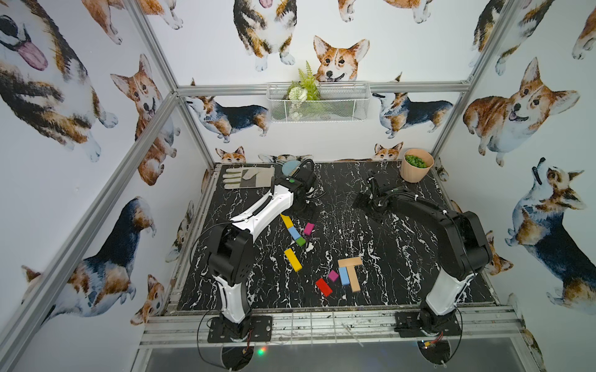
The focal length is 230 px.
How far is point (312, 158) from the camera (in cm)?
126.0
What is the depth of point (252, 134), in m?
1.134
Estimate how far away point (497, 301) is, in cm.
84.6
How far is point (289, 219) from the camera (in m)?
1.011
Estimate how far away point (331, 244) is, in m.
0.947
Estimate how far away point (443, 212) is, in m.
0.548
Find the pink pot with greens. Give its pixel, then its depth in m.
(416, 163), 1.074 m
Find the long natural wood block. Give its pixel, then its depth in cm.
(348, 262), 90.7 cm
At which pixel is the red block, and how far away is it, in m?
(324, 288), 0.834 m
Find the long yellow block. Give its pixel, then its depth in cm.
(295, 263), 89.2 cm
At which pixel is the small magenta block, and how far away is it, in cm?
(333, 275), 86.1 cm
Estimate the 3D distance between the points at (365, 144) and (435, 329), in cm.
82.8
